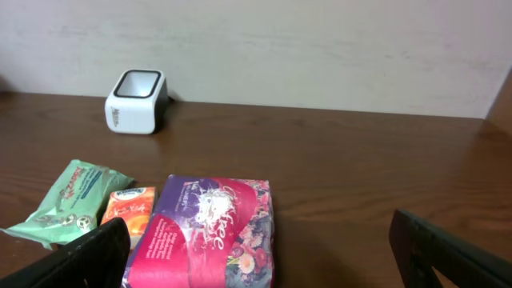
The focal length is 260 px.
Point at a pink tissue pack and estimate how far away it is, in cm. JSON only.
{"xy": [203, 249], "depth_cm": 21.2}
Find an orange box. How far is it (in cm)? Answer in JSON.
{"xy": [130, 202], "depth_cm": 28.8}
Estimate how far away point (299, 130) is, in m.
0.52
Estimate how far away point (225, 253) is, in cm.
21.0
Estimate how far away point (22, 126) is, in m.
0.47
